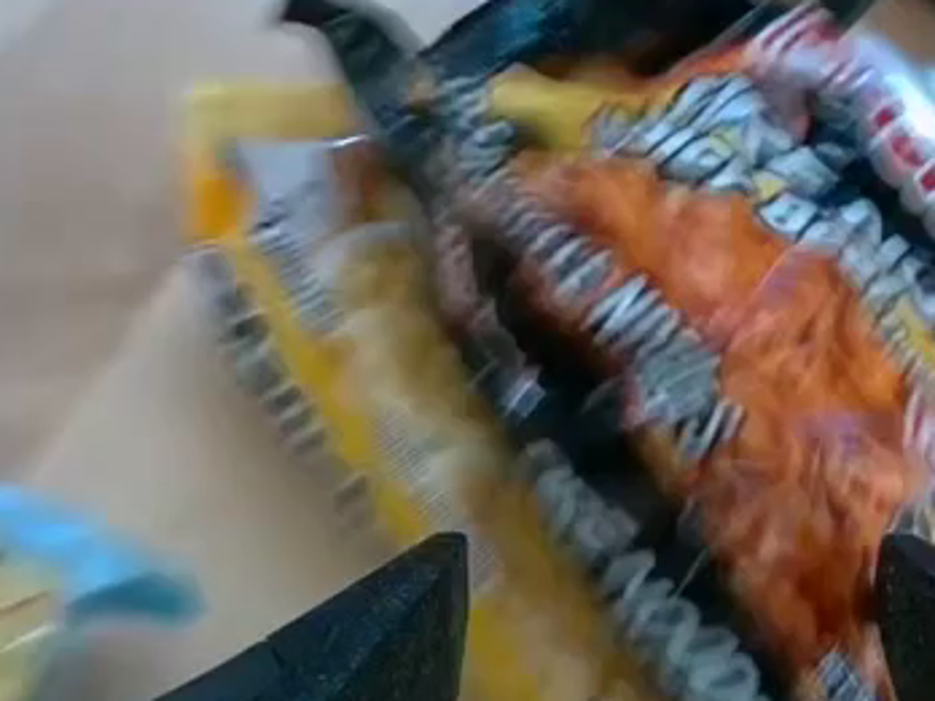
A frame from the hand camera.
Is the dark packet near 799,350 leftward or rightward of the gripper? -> right
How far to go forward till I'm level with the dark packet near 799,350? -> 25 mm
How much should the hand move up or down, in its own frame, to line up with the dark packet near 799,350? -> up: 21 mm
